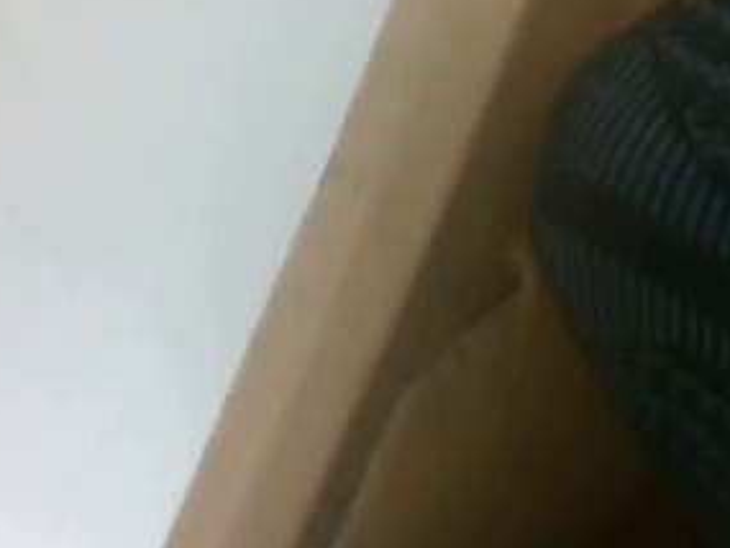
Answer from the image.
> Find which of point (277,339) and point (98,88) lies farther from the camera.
point (98,88)
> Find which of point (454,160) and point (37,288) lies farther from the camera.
point (37,288)
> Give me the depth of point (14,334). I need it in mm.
528 mm
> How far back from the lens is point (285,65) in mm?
464 mm
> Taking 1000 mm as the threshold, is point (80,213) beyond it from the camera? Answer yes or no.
no
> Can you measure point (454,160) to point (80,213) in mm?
328 mm
